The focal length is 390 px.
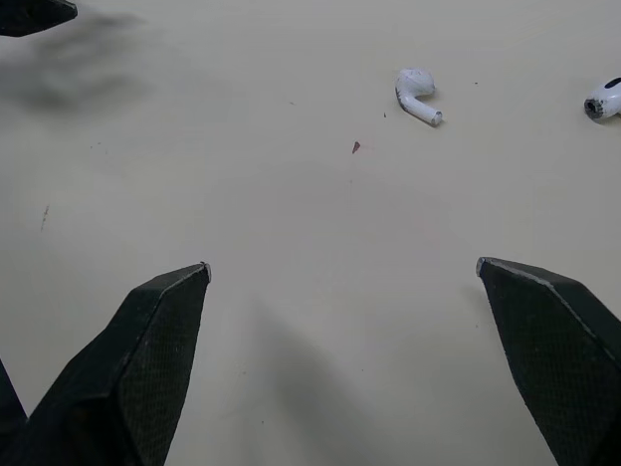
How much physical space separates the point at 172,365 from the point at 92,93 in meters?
0.23

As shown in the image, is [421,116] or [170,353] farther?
[421,116]

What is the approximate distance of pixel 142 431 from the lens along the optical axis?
0.06m

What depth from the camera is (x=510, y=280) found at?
86 millimetres

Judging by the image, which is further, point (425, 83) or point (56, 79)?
point (56, 79)

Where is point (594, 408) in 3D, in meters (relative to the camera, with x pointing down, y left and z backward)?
(0.028, -0.045, -0.061)

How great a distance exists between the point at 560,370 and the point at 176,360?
0.237ft

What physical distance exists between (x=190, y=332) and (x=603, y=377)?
7.8 cm

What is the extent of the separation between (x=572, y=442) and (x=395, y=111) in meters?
0.16

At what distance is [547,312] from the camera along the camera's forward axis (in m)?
0.07

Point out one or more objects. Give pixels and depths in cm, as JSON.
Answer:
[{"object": "earbuds", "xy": [413, 81], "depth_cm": 18.9}]

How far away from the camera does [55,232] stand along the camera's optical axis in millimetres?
181

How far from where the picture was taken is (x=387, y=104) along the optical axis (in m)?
0.20

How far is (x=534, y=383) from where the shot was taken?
76 millimetres

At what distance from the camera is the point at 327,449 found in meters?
0.11

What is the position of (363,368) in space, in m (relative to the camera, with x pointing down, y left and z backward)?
(0.041, -0.016, -0.116)

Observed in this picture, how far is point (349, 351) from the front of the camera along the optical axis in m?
0.12

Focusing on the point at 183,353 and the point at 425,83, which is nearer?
the point at 183,353
